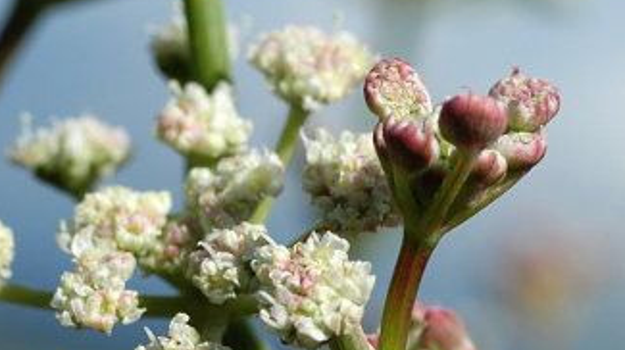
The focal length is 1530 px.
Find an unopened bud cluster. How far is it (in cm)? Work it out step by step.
Pixel: (454, 143)
Opposite edges: (379, 156), (554, 114)
Apparent size = sqrt((554 - 379)**2 + (156 - 114)**2) = 180 px
True size ~ 1.2 cm
Distance from the camera = focal length * true size / apparent size = 1530 * 1.2 / 180 = 10.2 cm
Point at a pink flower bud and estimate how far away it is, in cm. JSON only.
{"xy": [525, 100], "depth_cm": 10.8}
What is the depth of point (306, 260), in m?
0.106
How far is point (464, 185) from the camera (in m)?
0.106
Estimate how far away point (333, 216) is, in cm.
11.3
